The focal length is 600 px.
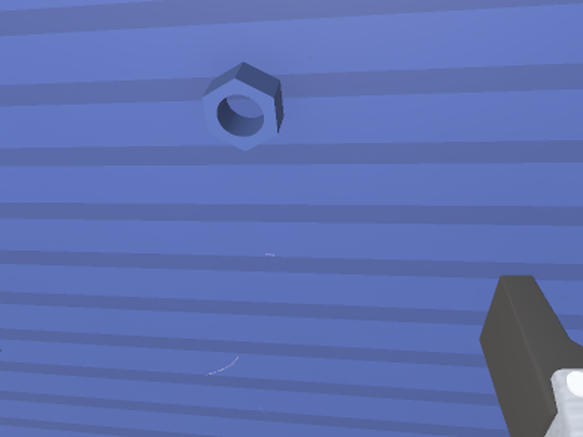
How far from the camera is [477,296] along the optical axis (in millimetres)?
166

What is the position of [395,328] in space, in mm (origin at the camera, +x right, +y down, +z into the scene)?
(31, 32, 179)

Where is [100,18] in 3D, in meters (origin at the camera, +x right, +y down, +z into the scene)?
(-0.042, -0.044, 0.130)

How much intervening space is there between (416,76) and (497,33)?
0.060 feet

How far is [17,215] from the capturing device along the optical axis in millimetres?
174

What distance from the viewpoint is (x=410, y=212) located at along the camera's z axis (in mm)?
151

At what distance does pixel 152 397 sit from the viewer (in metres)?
0.224

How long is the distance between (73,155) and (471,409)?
14.4 centimetres

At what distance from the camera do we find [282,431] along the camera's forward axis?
22.4 cm

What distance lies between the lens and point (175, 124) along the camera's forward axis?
0.476 feet

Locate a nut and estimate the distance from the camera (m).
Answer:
(236,123), 0.138 m

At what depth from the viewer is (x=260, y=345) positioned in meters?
0.195

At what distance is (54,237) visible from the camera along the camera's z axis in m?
0.178
